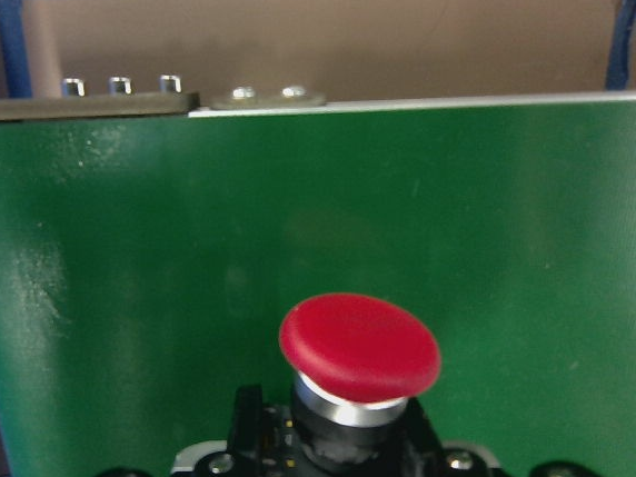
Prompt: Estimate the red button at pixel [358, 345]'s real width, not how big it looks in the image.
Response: Just about 1.6 inches.

